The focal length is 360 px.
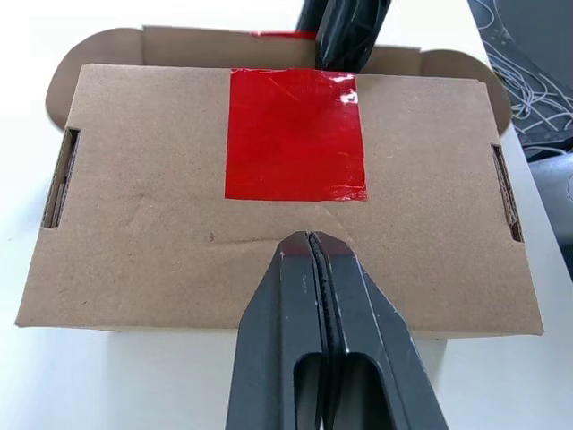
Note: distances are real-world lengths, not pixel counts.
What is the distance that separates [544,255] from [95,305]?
0.158 m

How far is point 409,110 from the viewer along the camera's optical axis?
126 millimetres

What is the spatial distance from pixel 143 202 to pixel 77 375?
73 millimetres

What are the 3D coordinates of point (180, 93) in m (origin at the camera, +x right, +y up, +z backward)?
(-0.037, 0.043, -0.123)

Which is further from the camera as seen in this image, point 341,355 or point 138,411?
point 138,411

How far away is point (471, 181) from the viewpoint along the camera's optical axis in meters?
0.118

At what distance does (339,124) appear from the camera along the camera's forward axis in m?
0.122

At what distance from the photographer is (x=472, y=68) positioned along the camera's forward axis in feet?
0.493

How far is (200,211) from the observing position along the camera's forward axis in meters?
0.109

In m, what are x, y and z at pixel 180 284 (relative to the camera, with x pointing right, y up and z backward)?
(-0.030, -0.019, -0.100)

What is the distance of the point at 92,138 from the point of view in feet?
0.384

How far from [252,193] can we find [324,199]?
2.3 centimetres

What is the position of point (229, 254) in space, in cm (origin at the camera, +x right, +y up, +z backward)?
(-1.6, -1.2, -10.4)

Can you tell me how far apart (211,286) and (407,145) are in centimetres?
7.9

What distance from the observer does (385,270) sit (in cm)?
10.6

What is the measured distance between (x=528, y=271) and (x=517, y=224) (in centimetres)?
1.5

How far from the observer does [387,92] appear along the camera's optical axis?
12.8cm

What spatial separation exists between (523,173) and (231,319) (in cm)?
13.3

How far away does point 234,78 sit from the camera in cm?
12.6

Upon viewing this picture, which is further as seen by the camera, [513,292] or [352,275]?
[513,292]

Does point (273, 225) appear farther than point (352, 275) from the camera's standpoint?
Yes
